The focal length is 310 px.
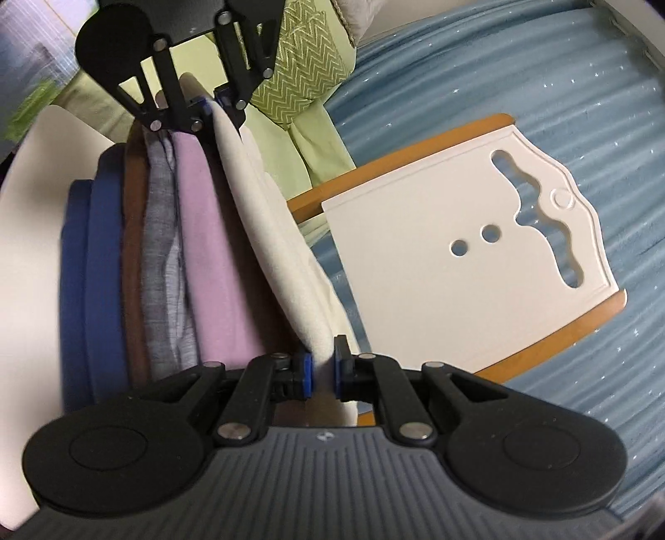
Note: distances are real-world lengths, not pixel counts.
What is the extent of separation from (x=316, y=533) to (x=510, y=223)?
452mm

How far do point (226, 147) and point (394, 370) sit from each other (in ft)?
0.440

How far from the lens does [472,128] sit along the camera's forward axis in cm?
42.8

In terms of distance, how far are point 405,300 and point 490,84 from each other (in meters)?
1.251

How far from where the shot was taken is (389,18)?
1.176 meters

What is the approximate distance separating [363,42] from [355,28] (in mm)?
304

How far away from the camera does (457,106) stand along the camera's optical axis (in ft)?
3.681

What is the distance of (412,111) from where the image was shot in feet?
3.976

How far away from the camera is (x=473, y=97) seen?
1091 millimetres

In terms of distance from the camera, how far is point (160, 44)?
0.109m

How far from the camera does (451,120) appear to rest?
1.134 metres

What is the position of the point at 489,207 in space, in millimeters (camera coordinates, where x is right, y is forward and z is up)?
(240, 397, 86)

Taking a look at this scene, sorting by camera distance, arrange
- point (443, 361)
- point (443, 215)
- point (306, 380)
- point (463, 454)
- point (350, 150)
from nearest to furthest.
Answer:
point (463, 454) < point (306, 380) < point (443, 361) < point (443, 215) < point (350, 150)

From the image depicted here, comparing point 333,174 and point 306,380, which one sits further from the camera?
point 333,174

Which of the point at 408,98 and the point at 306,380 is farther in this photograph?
the point at 408,98

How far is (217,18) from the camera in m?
0.113

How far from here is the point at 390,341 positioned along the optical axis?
0.401 metres

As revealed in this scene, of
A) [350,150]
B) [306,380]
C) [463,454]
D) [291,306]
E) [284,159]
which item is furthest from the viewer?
[350,150]

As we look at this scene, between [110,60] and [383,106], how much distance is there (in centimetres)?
135.8

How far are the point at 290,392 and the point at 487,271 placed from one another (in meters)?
0.368

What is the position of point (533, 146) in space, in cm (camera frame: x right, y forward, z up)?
(34.0, 39.0, 19.5)

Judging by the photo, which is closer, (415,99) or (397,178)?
(397,178)

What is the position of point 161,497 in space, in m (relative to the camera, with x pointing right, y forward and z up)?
(-0.026, 0.034, -0.037)
